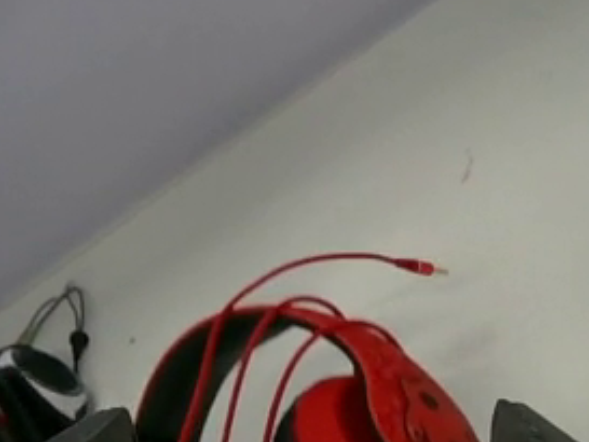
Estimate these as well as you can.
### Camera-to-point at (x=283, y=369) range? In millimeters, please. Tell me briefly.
578 mm or so.

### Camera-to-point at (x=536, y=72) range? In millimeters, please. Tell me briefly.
556 mm or so.

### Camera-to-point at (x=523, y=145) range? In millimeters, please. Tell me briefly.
531 mm or so.

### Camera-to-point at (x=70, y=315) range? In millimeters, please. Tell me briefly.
856 mm or so.

